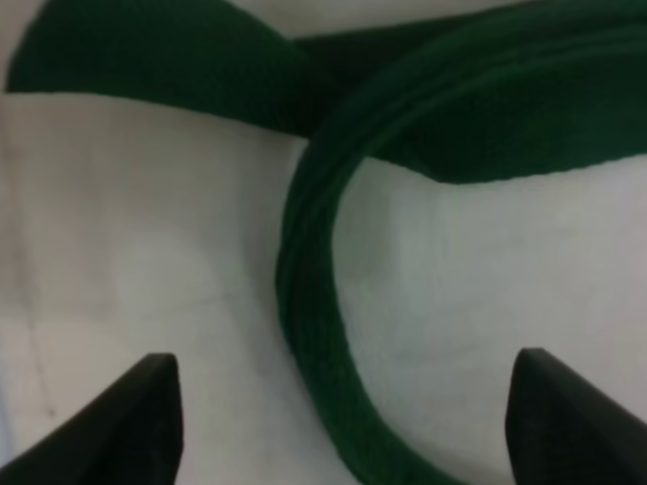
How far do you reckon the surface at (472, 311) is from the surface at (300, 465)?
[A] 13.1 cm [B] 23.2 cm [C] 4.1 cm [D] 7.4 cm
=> D
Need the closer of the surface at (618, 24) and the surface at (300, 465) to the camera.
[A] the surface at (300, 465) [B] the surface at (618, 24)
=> B
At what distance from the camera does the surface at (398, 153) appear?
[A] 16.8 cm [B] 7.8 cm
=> A
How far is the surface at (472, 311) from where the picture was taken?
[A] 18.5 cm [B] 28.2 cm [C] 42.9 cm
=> A
